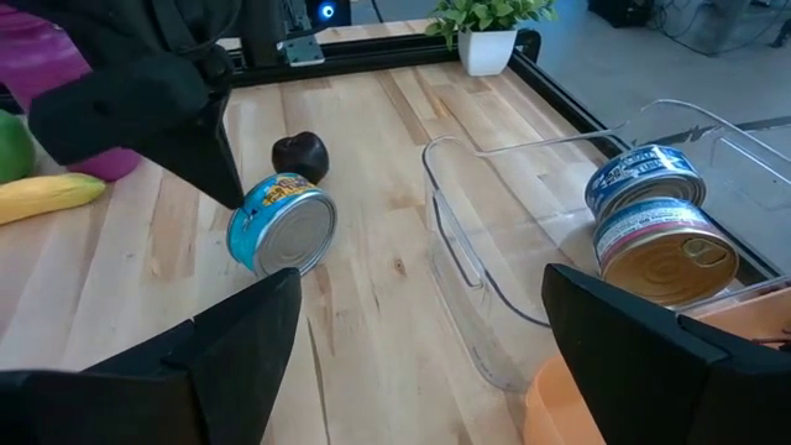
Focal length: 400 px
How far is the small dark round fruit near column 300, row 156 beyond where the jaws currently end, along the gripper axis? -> 11.3 inches
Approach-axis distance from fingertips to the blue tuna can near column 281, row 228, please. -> 6.7 inches
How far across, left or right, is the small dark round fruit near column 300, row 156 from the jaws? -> left: 3.9 inches
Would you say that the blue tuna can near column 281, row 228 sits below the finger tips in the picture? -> no
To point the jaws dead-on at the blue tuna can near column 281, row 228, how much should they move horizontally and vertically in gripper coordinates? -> left: 3.6 inches, down: 2.0 inches
